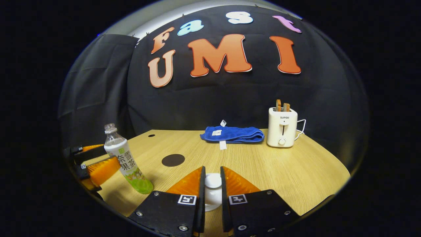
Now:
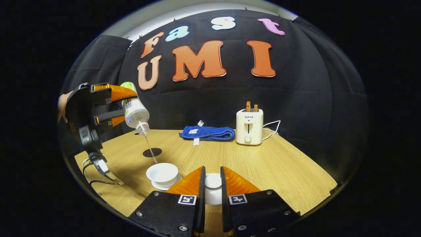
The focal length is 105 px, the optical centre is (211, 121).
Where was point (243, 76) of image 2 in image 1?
[269, 73]
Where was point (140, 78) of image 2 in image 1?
[152, 75]
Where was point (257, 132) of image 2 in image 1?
[291, 133]
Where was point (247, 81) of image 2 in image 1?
[273, 78]
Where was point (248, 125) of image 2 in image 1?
[283, 126]
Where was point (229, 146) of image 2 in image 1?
[261, 149]
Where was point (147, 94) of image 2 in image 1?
[160, 92]
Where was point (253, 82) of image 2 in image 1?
[280, 78]
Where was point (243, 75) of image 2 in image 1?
[270, 71]
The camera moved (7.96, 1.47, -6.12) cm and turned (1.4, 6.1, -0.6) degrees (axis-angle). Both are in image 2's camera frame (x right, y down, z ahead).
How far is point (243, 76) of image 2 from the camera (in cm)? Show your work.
Match in image 1: (269, 73)
Lens distortion: too large to triangulate
Depth ≈ 54.1 cm
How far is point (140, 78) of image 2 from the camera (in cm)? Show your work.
Match in image 1: (152, 75)
Lens distortion: too large to triangulate
Depth ≈ 69.9 cm
